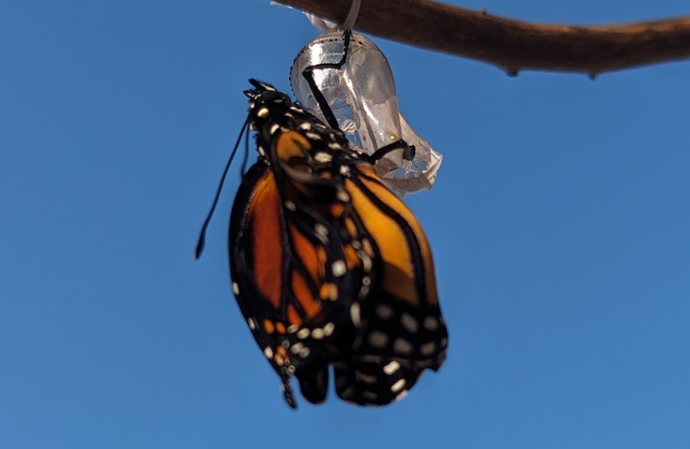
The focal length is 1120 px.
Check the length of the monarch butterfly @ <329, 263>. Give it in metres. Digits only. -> 0.036
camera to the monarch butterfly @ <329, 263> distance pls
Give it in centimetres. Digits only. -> 11.3
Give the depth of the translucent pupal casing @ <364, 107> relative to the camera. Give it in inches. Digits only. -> 5.9
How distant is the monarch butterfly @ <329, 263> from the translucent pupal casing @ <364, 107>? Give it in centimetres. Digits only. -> 4.2
